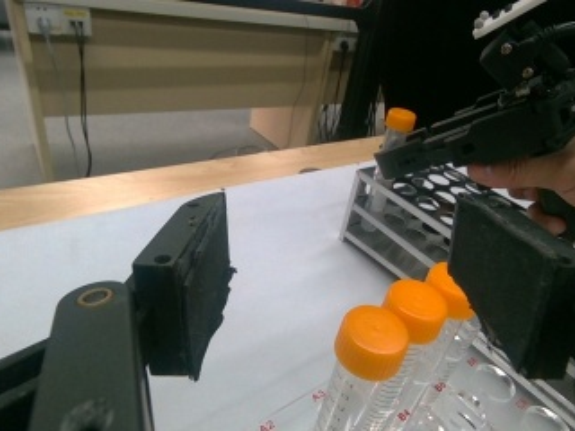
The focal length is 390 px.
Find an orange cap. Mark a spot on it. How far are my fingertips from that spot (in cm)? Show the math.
Where the fingertips would meet: at (334, 222), depth ≈ 11.2 cm
Orange cap: at (372, 334), depth ≈ 11.4 cm
Forward = object depth - fingertip depth = 11.4 - 11.2 = 0.2 cm
Right of the fingertips ≈ 1.2 cm
Down from the fingertips ≈ 3.3 cm
Straight-line distance = √(forward² + right² + down²) = √(0.2² + 1.2² + 3.3²) = 3.5 cm
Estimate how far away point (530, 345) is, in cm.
7.1
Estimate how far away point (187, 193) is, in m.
0.431
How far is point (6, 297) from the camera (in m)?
0.249
